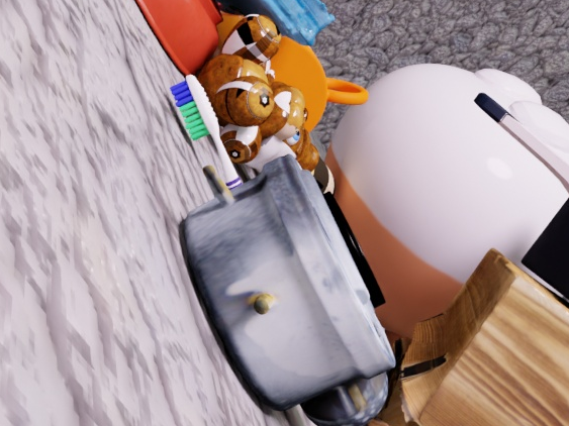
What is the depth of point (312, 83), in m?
0.632
